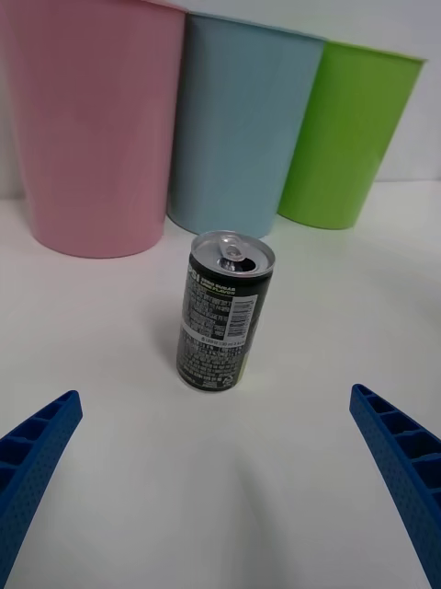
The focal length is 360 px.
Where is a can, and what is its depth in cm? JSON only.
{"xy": [227, 285], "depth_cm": 20.5}
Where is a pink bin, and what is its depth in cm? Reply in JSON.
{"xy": [94, 107], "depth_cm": 29.5}
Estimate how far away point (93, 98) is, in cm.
29.0
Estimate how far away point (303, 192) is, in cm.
51.2
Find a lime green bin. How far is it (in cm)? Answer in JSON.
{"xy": [353, 109], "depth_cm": 43.8}
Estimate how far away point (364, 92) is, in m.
0.427
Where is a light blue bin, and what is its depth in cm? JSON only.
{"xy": [241, 107], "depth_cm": 36.3}
